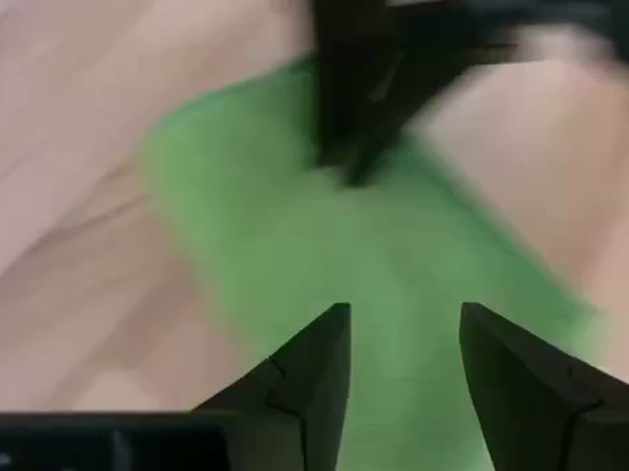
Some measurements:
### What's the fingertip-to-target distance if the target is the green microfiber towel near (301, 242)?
7.7 cm

